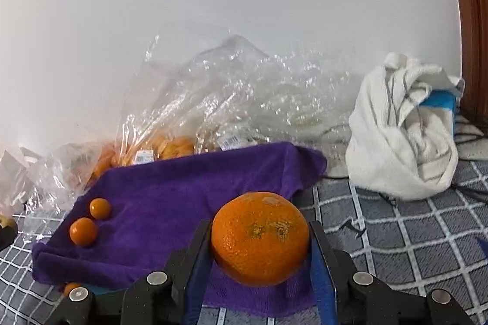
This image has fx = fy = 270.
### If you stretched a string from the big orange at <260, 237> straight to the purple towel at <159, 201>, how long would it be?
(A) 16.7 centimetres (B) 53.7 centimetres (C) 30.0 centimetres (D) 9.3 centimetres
(C)

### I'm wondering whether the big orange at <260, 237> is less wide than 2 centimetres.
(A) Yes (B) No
(B)

